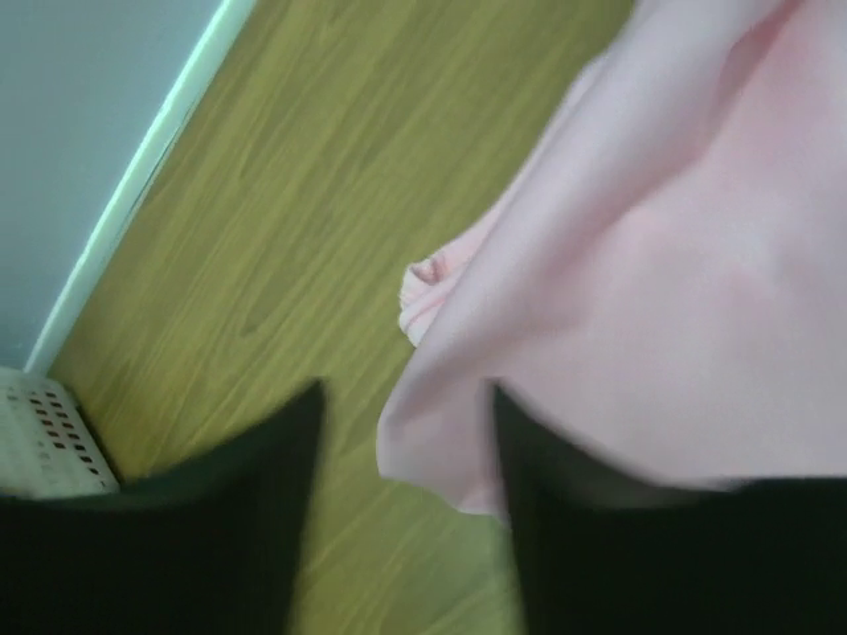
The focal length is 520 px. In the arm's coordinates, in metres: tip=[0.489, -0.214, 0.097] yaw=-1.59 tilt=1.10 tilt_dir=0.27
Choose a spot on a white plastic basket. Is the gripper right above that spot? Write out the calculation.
White plastic basket: at (50, 459)
Spot straight below the gripper: (482, 390)
Error right in the image ≈ -0.265 m
Error up in the image ≈ -0.037 m
Image right, in the arm's axes = (cos(yaw), sin(yaw)) = (cos(-1.59), sin(-1.59)) = (-0.019, -1.000)
Image up, in the arm's axes = (-sin(yaw), cos(yaw)) = (1.000, -0.019)
Move = error right × image right + error up × image up = -0.265 × (-0.019, -1.000) + (-0.037) × (1.000, -0.019) = (-0.032, 0.266) m
Target = tip + move = (0.489, -0.214) + (-0.032, 0.266) = (0.457, 0.052) m
Length of the move = √((-0.032)² + 0.266²) = 0.268 m
Lined up (within 0.02 m)? 0.268 ≥ 0.02, so no
